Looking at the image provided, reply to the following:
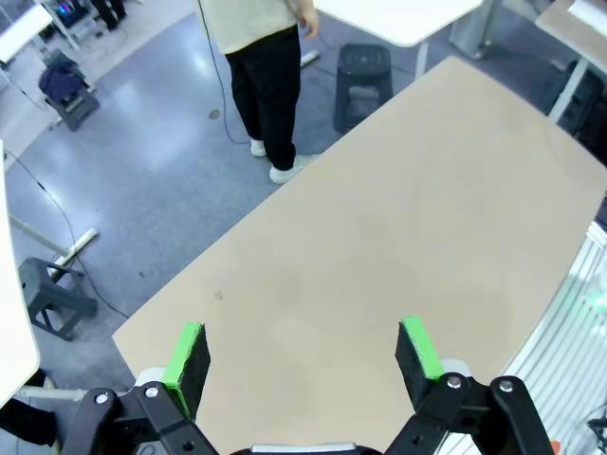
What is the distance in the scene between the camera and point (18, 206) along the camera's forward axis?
7.056 ft

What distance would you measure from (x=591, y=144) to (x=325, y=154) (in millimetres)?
1974

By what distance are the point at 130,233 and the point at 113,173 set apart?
538 mm

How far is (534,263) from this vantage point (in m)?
0.611

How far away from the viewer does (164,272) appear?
5.612 feet

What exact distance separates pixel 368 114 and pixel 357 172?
126.3 centimetres

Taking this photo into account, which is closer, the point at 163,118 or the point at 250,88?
the point at 250,88

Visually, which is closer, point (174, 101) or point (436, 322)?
point (436, 322)

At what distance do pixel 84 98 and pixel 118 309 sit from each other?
1.854 meters

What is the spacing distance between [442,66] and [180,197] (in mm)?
1535

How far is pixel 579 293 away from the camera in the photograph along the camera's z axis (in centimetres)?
68.6

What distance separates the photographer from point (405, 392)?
0.554m

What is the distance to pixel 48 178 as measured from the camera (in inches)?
86.52

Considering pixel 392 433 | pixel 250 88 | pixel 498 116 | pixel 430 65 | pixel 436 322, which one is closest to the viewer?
pixel 392 433

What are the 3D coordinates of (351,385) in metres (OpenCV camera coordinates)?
(0.088, 0.271, 0.573)

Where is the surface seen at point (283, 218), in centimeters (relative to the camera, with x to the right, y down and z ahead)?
(-4.1, -3.3, 72.9)

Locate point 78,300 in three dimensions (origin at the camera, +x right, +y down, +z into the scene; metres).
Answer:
(-1.192, 0.356, 1.538)

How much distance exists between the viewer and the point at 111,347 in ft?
5.165

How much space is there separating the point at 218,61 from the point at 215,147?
911mm

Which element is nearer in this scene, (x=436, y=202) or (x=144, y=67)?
(x=436, y=202)

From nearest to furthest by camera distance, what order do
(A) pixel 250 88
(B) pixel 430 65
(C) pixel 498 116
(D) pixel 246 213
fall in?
(C) pixel 498 116 → (A) pixel 250 88 → (D) pixel 246 213 → (B) pixel 430 65

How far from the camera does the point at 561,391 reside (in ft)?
1.971

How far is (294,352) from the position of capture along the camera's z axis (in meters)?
0.612
